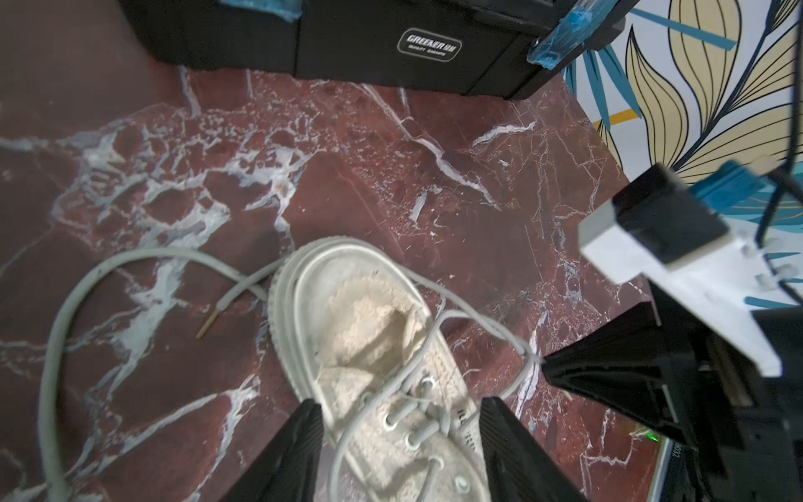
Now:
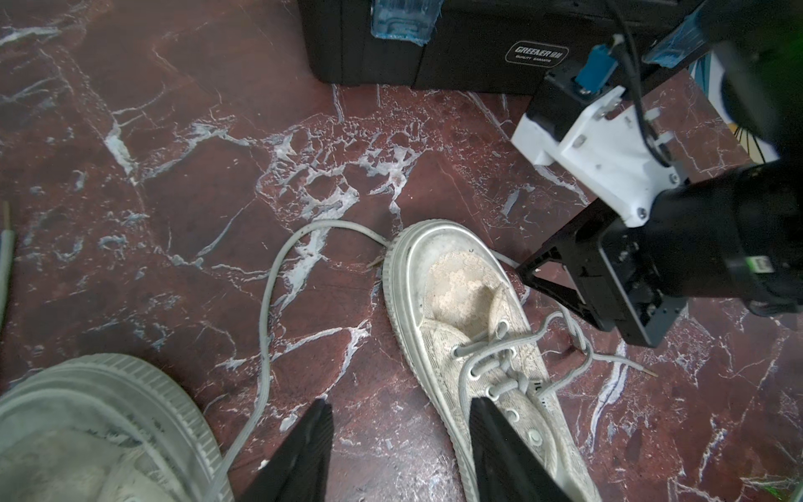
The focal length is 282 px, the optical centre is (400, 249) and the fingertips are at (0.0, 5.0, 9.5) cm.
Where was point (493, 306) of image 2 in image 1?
[407, 332]
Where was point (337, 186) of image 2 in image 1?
[196, 203]
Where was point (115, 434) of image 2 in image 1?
out of view
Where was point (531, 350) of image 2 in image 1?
[451, 373]
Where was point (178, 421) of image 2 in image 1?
out of view
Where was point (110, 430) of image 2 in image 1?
out of view
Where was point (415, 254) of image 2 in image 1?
[304, 288]
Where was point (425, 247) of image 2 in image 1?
[317, 277]
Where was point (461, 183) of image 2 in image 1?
[363, 188]
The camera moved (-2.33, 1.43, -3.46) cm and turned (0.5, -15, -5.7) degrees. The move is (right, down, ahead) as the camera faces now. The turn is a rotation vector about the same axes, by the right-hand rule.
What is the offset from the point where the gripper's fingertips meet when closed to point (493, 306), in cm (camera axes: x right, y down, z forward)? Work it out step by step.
Match in image 1: (407, 332)
Lens distortion: small
Corrected for the turn = (407, 332) rotated by (-0.5, 15, 5.7) degrees = (474, 342)
Shift in y = 342 - 306 = 36 px
Pixels from centre = 342 - 249 = 93 px
Depth = (focal length · move down - pixels from centre · move ahead) / shift = (282 · 1.43 - 93 · (-3.46)) / 36 = (403.26 - (-321.78)) / 36 = 725.04 / 36 = 20.1 cm
Right of the camera ≈ 6.7 cm
Down from the camera ≈ 3.8 cm
Offset = (right, down, depth) - fingertips = (6.7, 3.8, 20.1) - (0.0, 5.0, 9.5) = (6.7, -1.2, 10.6) cm
Is that point where the fingertips would close? no
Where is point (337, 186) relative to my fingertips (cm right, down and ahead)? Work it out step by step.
Match in image 1: (196, 203)
Lens distortion: small
Corrected for the turn = (196, 203) rotated by (-0.5, 15, 5.7) degrees = (297, 197)
Shift in x = 297 - 337 = -40 px
Pixels from centre = 297 - 400 = -103 px
Depth = (focal length · move right - pixels from centre · move ahead) / shift = (282 · (-2.33) - (-103) · (-3.46)) / (-40) = (-657.06 - 356.38) / (-40) = -1013.44 / (-40) = 25.3 cm
Right of the camera ≈ -5.6 cm
Down from the camera ≈ -5.3 cm
Offset = (right, down, depth) - fingertips = (-5.6, -5.3, 25.3) - (0.0, 5.0, 9.5) = (-5.6, -10.3, 15.8) cm
Is that point where the fingertips would close? no
